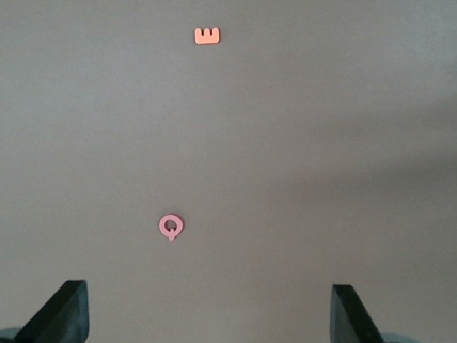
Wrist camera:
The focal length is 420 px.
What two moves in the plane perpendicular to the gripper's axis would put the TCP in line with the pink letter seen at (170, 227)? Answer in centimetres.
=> 8.5 left, 8.9 down
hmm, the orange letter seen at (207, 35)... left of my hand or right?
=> left
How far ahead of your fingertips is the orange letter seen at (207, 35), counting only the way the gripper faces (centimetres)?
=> 40.9
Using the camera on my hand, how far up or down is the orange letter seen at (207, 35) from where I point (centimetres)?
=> 17.7 up
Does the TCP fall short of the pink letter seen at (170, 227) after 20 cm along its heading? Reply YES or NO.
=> YES.
